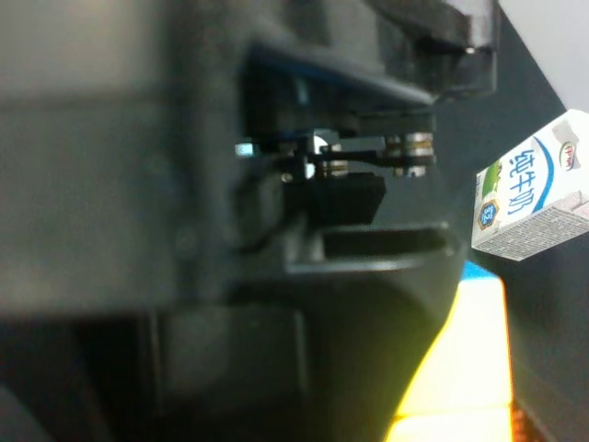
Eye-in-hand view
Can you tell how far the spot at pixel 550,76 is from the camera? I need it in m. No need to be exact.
0.50 metres

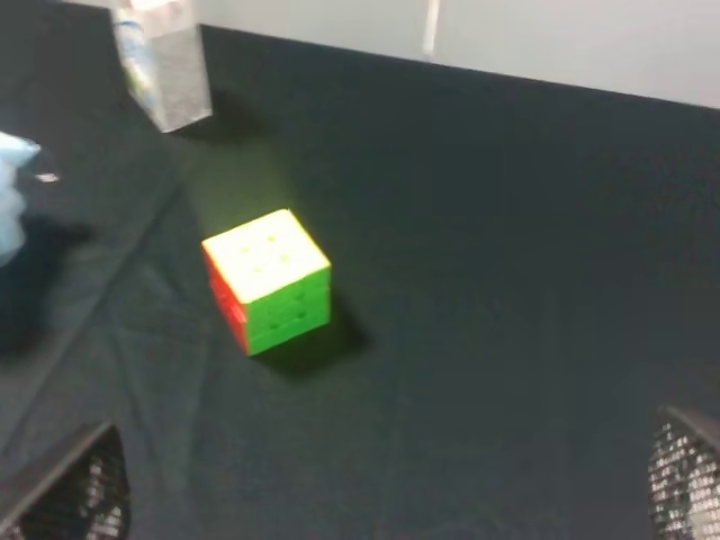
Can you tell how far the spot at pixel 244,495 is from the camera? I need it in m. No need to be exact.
0.38 metres

